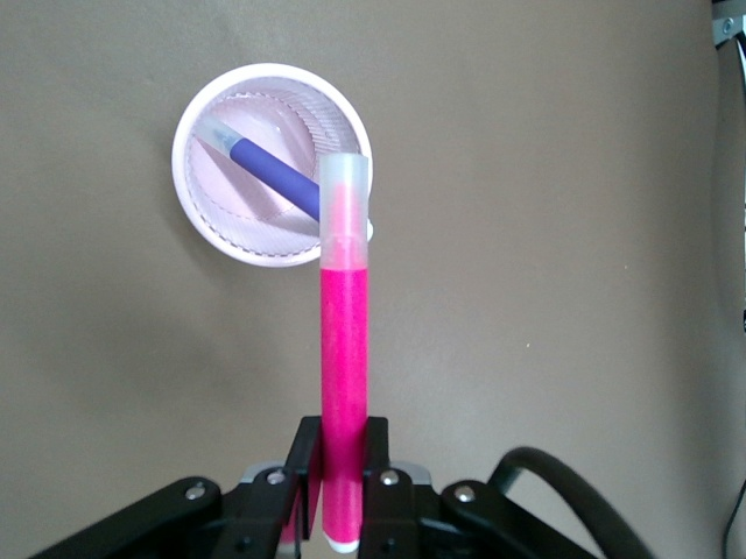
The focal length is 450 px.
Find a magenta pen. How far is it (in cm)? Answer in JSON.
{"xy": [343, 171], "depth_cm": 14.2}
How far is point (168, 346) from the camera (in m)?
0.31
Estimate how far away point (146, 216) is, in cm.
27.8
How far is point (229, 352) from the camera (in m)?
0.33
